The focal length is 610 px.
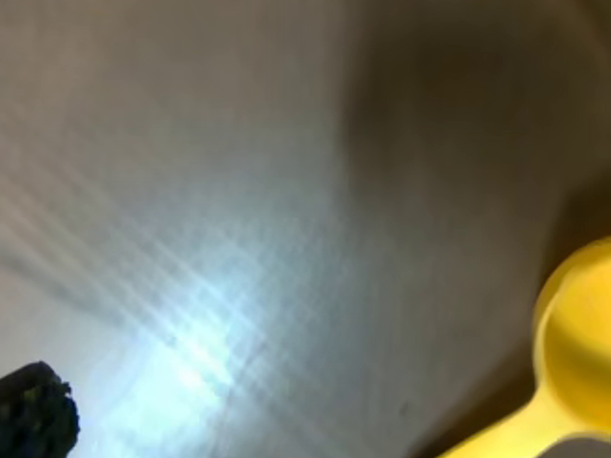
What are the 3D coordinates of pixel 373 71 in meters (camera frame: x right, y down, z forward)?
(0.024, -0.055, 0.210)

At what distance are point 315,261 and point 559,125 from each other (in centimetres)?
9.9

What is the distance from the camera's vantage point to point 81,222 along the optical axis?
0.752 ft

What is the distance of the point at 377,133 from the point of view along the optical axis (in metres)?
0.212

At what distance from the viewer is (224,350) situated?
0.755 ft

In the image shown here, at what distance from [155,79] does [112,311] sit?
8.7cm

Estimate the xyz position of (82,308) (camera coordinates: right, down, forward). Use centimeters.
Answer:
(-8.2, 2.9, 23.4)

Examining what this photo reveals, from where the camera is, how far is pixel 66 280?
0.765 feet

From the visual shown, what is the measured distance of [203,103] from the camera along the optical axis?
0.715ft

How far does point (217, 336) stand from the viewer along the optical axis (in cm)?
23.0

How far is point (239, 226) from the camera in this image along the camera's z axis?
0.731 feet

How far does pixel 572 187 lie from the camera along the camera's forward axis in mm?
208

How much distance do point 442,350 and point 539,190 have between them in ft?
0.223

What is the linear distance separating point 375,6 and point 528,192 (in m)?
0.085

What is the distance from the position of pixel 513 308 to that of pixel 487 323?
0.036 feet

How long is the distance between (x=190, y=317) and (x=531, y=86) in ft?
0.488

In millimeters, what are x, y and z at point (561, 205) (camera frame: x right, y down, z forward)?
(91, -8, 209)

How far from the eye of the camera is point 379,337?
0.733ft
